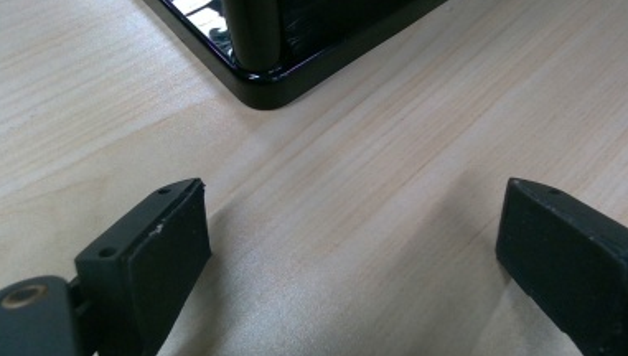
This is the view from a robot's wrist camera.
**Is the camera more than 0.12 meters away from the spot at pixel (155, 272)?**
No.

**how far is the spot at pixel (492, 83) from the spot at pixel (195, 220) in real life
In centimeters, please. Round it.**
It's about 11 centimeters.

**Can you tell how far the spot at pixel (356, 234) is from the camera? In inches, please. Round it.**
Around 4 inches.

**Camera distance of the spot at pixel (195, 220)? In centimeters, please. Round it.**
8 centimeters from the camera.

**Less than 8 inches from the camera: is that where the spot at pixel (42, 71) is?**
Yes.

